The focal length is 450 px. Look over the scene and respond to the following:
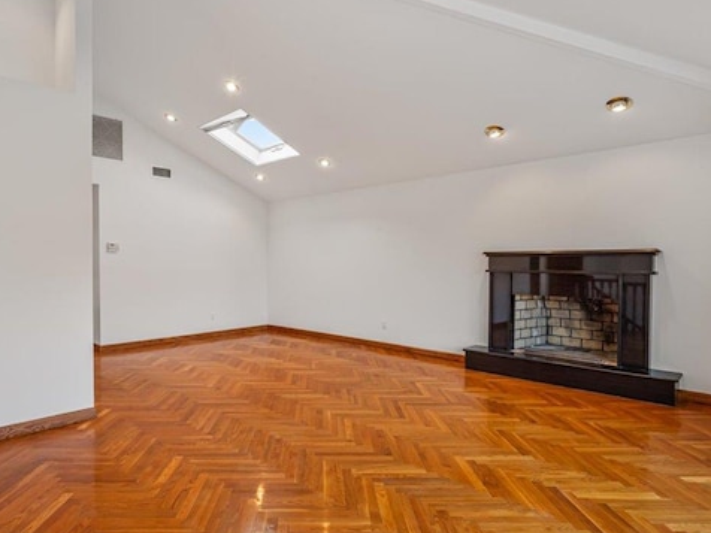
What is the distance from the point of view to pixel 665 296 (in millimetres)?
4145

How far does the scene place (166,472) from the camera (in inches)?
97.2

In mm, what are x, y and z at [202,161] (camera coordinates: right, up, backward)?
(-2364, 1605, -6762)

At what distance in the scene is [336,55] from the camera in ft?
12.8

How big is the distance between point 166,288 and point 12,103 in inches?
144

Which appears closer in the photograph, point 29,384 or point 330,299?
point 29,384

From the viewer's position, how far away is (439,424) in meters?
3.32

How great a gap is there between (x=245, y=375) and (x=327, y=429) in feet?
5.60

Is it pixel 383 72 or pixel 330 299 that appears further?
pixel 330 299

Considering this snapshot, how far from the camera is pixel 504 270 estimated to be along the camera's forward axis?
4958mm

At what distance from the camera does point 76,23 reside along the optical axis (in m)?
3.25

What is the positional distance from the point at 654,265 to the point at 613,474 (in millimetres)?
2320

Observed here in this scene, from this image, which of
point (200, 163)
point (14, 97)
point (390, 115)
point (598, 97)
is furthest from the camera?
point (200, 163)

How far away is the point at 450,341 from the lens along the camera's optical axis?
548cm

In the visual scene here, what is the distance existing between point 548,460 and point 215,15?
425cm

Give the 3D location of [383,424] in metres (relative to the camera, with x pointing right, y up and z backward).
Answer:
(0.20, -1.17, -3.30)

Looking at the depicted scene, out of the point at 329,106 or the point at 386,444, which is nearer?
the point at 386,444

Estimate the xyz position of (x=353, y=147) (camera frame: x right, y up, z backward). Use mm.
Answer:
(-41, 1430, -5382)

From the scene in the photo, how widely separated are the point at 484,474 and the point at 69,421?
2902 millimetres

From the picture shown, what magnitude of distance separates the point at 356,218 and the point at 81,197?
12.6 feet

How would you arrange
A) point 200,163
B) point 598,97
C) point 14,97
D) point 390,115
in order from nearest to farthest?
point 14,97, point 598,97, point 390,115, point 200,163

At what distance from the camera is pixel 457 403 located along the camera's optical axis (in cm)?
382

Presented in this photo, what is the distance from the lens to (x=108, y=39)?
4.54 meters
